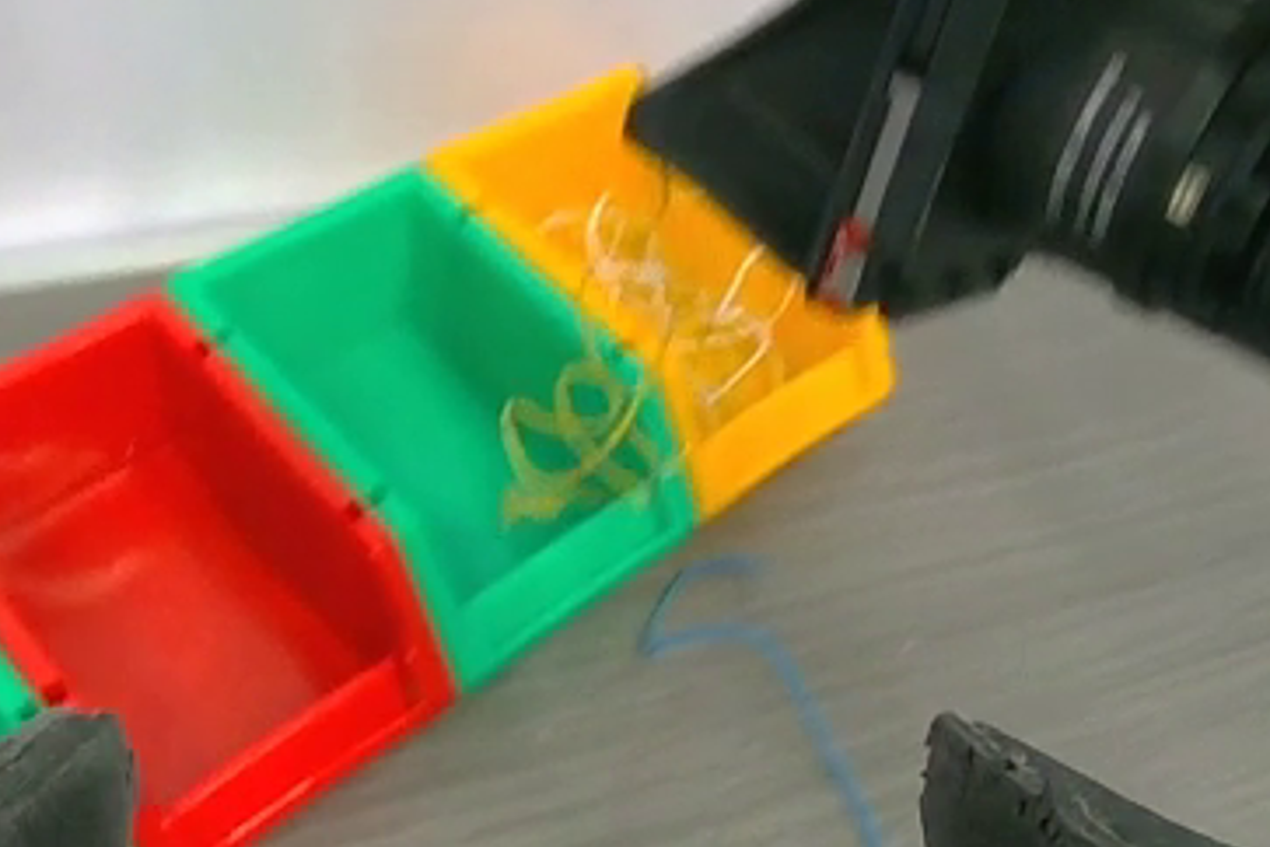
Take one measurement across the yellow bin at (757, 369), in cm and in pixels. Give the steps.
True span: about 18.2 cm
Edge pixels: (545, 105), (811, 443)
Apparent span = sqrt((811 - 545)^2 + (443 - 105)^2) = 430 px
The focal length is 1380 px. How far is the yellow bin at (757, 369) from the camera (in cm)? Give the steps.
Distance from the camera = focal length * true span / apparent span = 1380 * 18.2 / 430 = 58.4 cm
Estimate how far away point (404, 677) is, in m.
0.469
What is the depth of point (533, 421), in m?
0.560
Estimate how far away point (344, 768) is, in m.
0.463
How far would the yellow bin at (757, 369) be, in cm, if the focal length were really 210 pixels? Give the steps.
Distance from the camera = focal length * true span / apparent span = 210 * 18.2 / 430 = 8.9 cm
